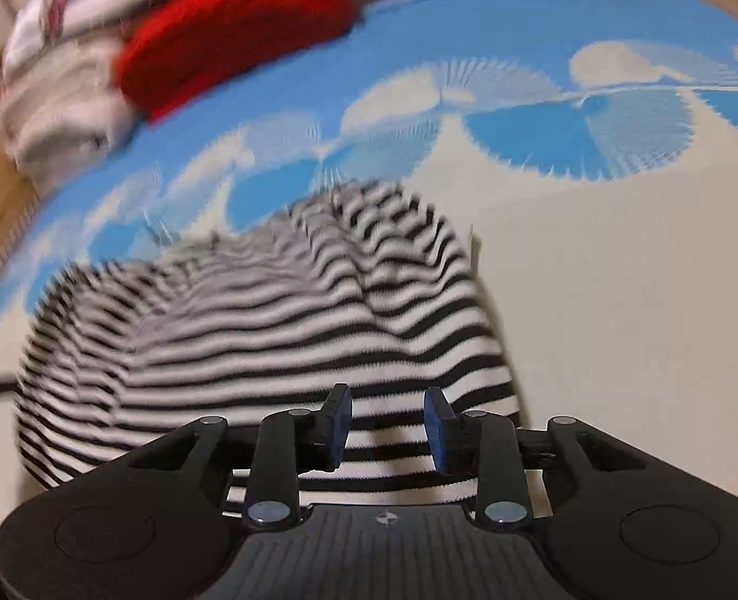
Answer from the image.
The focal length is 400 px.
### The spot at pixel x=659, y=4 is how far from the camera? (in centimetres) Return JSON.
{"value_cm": 45.6}

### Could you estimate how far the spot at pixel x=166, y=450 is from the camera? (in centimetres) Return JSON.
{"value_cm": 7.7}

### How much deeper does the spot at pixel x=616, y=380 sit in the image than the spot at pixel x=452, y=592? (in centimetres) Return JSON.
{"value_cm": 15.8}

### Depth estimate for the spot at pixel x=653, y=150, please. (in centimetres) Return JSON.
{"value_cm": 28.1}

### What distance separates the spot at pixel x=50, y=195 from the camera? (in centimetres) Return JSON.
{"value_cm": 95.7}

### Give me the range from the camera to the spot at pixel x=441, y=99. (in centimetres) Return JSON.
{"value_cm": 43.1}

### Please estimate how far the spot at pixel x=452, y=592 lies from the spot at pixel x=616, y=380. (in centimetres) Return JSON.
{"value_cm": 20.7}

